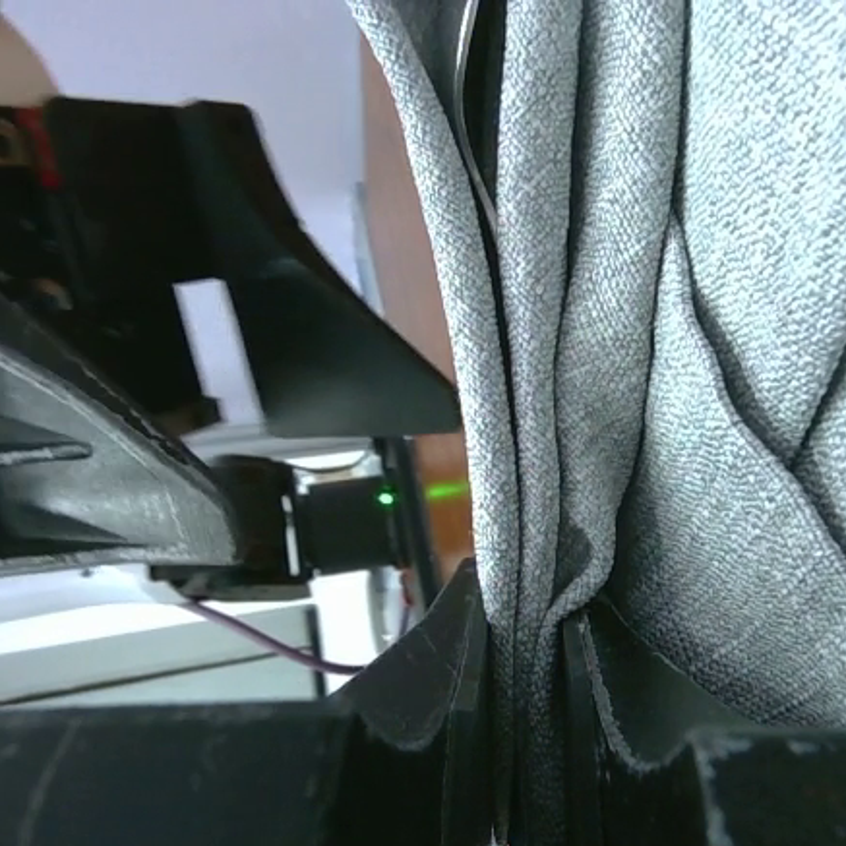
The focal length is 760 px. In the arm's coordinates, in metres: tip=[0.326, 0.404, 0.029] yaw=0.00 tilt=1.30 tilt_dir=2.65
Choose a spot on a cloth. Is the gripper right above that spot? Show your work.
Cloth: pixel (808, 405)
Spot straight below the gripper: (576, 561)
Gap right in the image ~ 0.061 m
Gap up in the image ~ 0.051 m
Image right, in the arm's axes = (cos(yaw), sin(yaw)) = (cos(0.00), sin(0.00)) = (1.000, 0.000)
Image up, in the arm's axes = (-sin(yaw), cos(yaw)) = (0.000, 1.000)
Move = gap right * image right + gap up * image up = 0.061 * (1.000, 0.000) + 0.051 * (0.000, 1.000) = (0.061, 0.051) m
New position = tip + move = (0.326, 0.404) + (0.061, 0.051) = (0.387, 0.455) m
Length of the move = sqrt(0.061**2 + 0.051**2) = 0.080 m
Lined up (within 0.02 m)? 0.080 >= 0.02, so no
